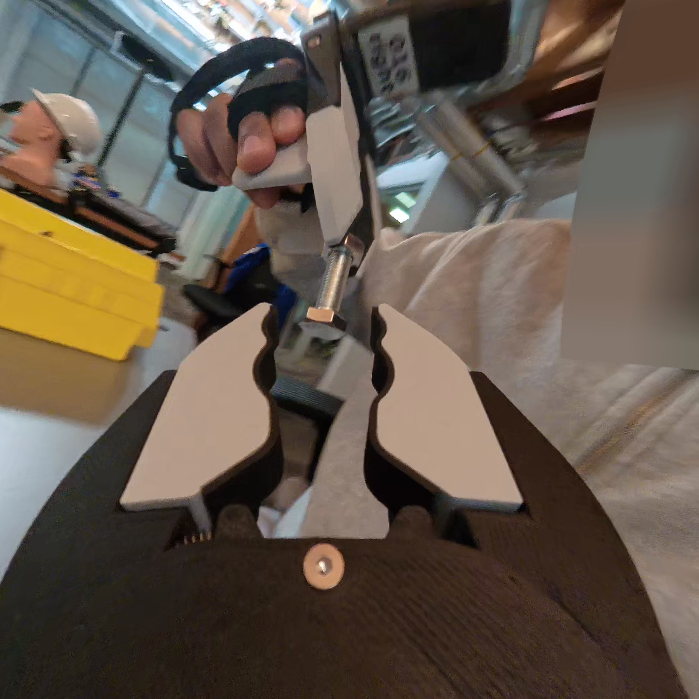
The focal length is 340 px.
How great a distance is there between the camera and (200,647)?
4.4cm

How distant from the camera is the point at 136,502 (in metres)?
0.062

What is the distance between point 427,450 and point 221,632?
0.151ft

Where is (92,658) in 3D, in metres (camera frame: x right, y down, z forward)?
(-0.031, 0.037, 0.042)

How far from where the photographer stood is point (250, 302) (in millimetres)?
2463

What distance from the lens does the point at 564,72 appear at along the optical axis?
2311mm

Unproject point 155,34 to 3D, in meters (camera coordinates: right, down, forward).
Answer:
(-2.268, -3.680, 3.701)

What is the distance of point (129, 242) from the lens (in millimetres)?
1482

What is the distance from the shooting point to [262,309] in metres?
0.118

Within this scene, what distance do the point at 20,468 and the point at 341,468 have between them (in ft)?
0.690

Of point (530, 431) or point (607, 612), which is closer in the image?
point (607, 612)

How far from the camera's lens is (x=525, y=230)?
332 millimetres

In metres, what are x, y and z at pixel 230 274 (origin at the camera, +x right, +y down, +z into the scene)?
(-0.907, -0.577, 2.547)

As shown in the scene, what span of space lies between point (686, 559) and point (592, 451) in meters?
0.056

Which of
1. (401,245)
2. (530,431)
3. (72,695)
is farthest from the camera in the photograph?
(401,245)

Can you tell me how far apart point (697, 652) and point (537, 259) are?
9.95 inches

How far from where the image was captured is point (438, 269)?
1.193ft

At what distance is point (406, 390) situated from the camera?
0.088 metres

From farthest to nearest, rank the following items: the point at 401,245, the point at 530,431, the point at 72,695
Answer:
the point at 401,245 → the point at 530,431 → the point at 72,695

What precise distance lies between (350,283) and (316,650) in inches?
15.55

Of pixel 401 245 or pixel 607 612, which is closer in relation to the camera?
pixel 607 612

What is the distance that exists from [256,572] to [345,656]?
0.050 ft

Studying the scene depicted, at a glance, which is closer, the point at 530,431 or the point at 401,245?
the point at 530,431
